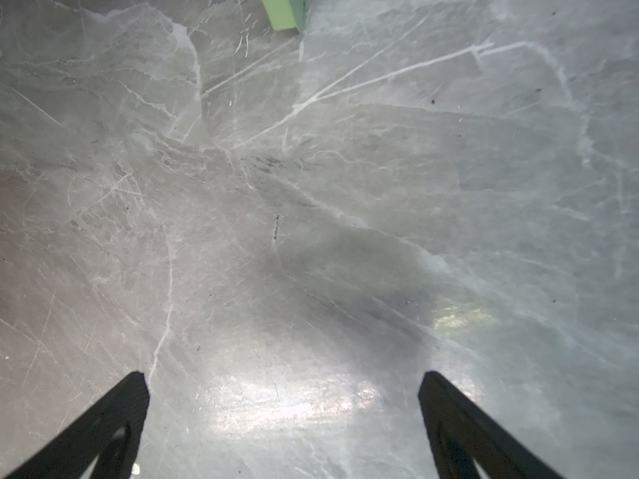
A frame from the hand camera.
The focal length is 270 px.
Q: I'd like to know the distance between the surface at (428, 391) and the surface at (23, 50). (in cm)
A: 33.5 cm or so.
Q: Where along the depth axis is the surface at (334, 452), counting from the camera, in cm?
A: Maybe 14.5 cm.
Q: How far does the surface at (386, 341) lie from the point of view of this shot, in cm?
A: The camera is 14.2 cm from the surface at (386, 341).
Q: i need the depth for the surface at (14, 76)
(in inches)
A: Around 7.0 in.
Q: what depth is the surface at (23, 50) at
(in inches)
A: Its depth is about 7.0 in.
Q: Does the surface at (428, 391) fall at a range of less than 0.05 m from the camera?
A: Nope.
